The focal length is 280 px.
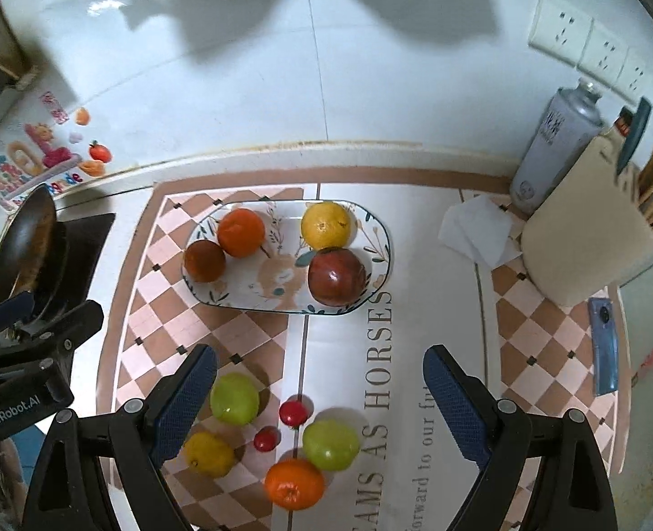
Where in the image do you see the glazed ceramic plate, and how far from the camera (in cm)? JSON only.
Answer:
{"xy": [378, 253], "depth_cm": 34.8}

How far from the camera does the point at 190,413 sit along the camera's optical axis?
0.259 ft

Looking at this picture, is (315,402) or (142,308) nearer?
(315,402)

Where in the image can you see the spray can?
(552, 148)

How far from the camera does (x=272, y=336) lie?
33.4cm

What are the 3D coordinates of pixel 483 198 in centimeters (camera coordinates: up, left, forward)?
(10.7, -24.9, 38.6)

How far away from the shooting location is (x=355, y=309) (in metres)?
0.340

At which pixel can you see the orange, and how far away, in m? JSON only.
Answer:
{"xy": [294, 484], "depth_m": 0.217}

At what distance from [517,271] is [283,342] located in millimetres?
344

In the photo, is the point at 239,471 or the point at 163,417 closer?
the point at 163,417

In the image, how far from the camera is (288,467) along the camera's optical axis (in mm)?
233

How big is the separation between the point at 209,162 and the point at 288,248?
22.4 centimetres

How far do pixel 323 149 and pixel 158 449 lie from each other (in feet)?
1.395

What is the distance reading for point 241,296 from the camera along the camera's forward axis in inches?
13.57

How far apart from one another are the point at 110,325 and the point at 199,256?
0.231 meters

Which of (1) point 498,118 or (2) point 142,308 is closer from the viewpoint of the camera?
(1) point 498,118

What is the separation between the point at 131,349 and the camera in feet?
1.099

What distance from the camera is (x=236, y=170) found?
0.454 m

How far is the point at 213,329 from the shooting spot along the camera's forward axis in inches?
13.50

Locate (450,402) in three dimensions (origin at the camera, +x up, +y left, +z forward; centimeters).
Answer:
(-4.8, -4.4, 8.3)
